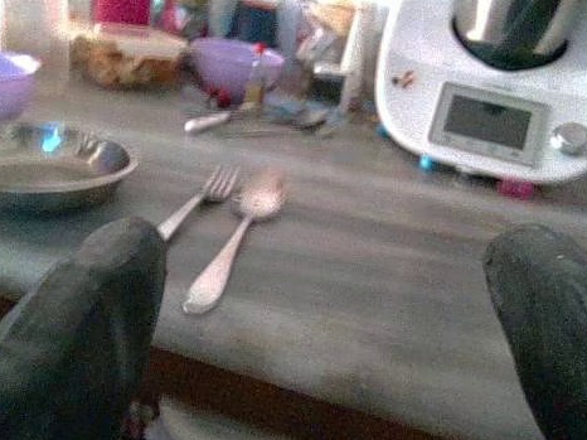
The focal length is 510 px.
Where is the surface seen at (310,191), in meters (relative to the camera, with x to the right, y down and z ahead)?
(0.015, -0.026, 0.460)

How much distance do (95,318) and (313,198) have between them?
0.378m

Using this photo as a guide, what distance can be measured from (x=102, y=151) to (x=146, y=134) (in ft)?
0.452

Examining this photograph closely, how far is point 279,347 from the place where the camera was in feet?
0.854

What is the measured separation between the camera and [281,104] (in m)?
0.733

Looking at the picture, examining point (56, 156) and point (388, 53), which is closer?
point (56, 156)

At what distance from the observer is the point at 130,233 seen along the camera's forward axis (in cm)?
8.7

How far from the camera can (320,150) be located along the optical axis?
59.0 centimetres

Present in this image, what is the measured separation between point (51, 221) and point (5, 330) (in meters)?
0.292

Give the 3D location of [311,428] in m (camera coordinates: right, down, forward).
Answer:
(0.009, 0.106, 0.261)

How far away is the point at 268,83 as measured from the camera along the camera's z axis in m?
0.739

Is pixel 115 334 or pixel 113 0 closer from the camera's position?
pixel 115 334

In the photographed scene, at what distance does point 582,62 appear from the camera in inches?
23.29

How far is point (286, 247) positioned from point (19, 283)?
0.541 feet

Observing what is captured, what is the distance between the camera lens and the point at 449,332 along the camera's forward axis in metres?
0.297

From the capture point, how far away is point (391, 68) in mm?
616

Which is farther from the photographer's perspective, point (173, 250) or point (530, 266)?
point (173, 250)

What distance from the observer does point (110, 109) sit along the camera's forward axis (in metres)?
0.585

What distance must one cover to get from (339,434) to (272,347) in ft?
0.180

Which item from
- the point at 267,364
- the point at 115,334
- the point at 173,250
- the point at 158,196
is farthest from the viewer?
the point at 158,196

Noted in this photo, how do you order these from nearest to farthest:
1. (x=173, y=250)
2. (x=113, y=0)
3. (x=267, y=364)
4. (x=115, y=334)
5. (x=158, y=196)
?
(x=115, y=334) < (x=267, y=364) < (x=173, y=250) < (x=158, y=196) < (x=113, y=0)

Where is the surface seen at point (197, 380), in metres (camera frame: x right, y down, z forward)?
(-0.051, 0.084, 0.269)

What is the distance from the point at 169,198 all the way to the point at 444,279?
21.0 cm
